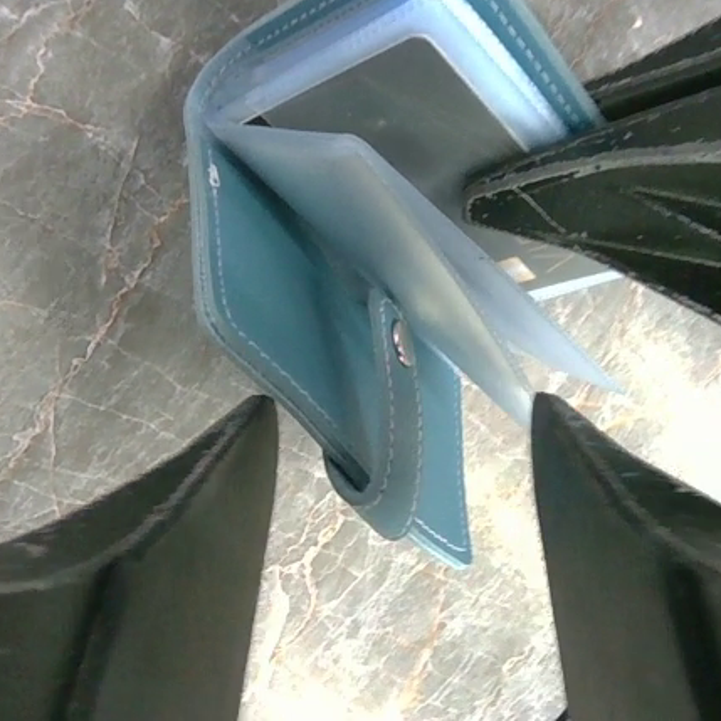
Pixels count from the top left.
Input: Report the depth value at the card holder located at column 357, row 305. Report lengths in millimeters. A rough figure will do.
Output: 156
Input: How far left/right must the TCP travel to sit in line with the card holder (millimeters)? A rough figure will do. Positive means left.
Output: 10
